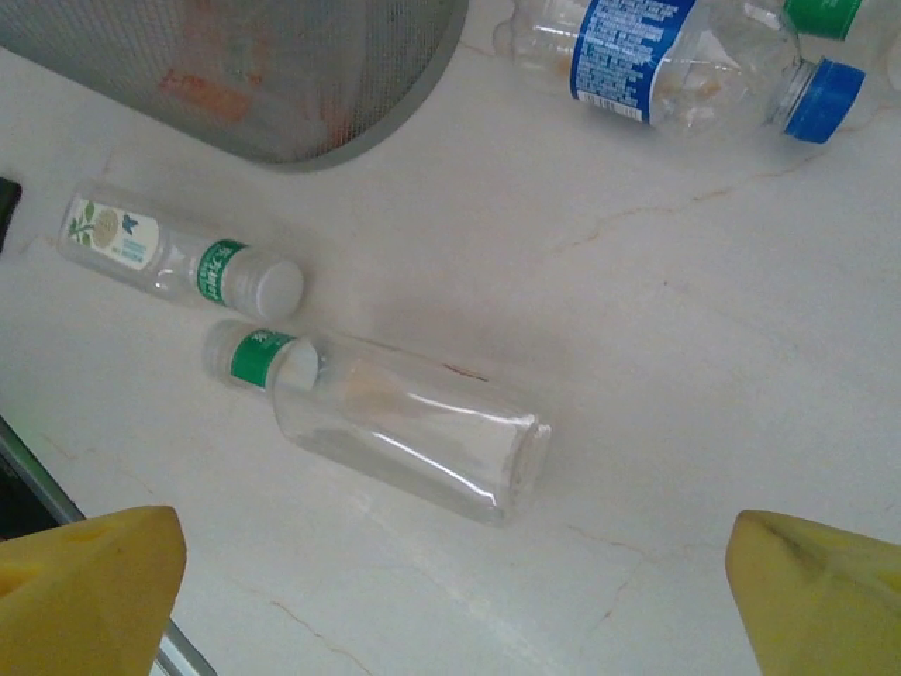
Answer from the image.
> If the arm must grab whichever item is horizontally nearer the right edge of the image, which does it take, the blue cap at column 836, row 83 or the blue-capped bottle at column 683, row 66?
the blue cap
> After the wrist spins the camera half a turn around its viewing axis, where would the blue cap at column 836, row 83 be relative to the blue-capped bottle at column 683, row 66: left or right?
left
